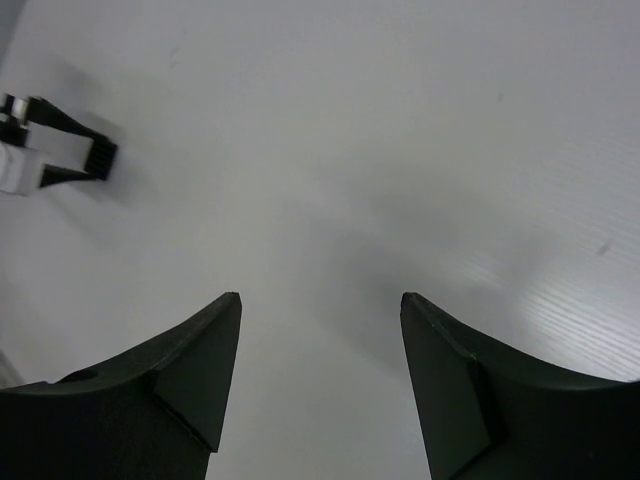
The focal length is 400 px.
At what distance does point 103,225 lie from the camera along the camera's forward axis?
0.485 m

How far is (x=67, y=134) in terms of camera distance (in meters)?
0.425

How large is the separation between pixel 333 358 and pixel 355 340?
0.087ft

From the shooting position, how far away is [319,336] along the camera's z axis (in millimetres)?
350

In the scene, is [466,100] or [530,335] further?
[466,100]

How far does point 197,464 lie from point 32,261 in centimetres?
58.6

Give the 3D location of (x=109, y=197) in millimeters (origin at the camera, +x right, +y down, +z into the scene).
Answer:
(-270, -59, 484)

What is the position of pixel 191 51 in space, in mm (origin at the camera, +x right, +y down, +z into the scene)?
(-155, -220, 444)

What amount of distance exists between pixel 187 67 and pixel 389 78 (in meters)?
0.245

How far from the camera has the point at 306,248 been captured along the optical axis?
362 mm

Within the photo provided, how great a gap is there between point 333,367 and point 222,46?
0.354 m

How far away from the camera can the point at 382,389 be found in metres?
0.322

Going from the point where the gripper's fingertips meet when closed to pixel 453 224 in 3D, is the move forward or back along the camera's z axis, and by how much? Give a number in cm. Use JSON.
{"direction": "forward", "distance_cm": 16.0}

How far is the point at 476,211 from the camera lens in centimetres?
30.2

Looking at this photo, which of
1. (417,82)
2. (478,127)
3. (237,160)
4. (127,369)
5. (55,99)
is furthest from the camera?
(55,99)

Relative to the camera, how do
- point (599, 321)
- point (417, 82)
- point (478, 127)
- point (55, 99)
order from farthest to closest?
1. point (55, 99)
2. point (417, 82)
3. point (478, 127)
4. point (599, 321)

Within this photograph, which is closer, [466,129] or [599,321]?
[599,321]

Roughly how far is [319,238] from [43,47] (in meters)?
0.542

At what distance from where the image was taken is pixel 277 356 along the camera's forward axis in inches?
14.42

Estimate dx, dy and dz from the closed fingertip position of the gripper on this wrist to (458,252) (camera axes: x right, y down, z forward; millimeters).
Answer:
(105, -16, 156)

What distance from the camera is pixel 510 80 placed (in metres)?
0.299

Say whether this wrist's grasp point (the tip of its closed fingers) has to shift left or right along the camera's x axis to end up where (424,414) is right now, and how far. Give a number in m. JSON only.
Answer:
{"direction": "right", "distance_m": 0.032}

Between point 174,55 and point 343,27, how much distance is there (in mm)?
215

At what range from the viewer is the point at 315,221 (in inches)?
14.18

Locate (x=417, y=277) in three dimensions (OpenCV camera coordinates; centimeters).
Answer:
(7.3, 2.6, 31.7)

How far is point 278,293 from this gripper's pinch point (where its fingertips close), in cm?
22.8

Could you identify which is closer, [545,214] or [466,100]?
[545,214]
